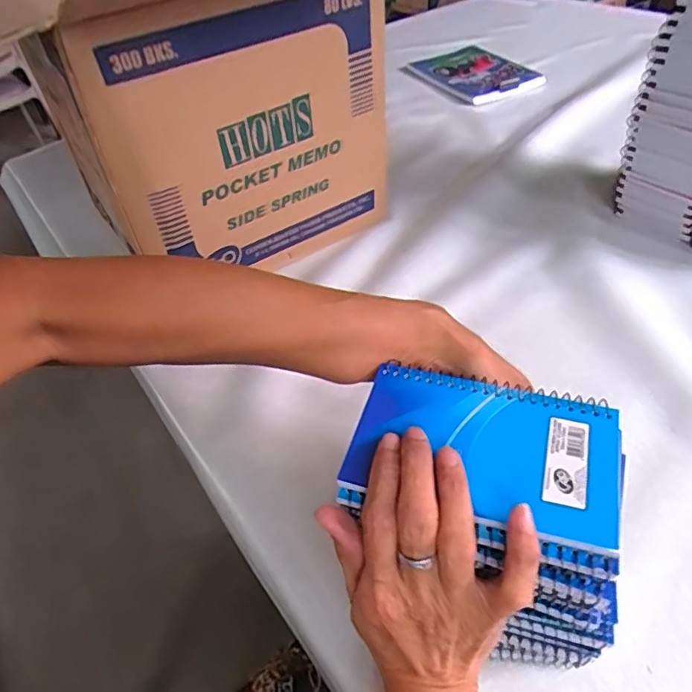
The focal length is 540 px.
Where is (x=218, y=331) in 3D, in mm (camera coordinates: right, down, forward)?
(-66, -8, 282)

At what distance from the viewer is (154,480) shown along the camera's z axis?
1345 millimetres

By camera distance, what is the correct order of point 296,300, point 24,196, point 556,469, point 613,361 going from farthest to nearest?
point 24,196 → point 613,361 → point 296,300 → point 556,469

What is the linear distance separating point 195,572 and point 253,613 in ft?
0.572

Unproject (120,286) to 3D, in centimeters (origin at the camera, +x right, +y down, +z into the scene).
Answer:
(-10.8, -2.8, 25.9)

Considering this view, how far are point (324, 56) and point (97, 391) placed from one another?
39.85 inches

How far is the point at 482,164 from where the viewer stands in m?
0.762

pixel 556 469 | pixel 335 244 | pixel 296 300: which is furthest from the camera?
pixel 335 244

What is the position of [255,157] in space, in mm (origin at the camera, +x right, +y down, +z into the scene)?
(-89, -187, 536)

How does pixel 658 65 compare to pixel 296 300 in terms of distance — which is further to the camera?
pixel 658 65

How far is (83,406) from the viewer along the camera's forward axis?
4.202 ft

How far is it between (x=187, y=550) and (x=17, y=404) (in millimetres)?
542

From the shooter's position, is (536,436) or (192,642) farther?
(192,642)

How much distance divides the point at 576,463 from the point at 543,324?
30.1 centimetres

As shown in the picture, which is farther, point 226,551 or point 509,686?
point 226,551

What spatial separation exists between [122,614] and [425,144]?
1251mm

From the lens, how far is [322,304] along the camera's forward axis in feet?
1.013

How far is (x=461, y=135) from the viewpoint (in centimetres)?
83.8

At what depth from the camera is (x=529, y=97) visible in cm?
95.9

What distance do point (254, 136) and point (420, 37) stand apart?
2.903 feet

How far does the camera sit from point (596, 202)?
2.247 feet

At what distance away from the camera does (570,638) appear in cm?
28.9

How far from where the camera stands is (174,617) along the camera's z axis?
131.1cm
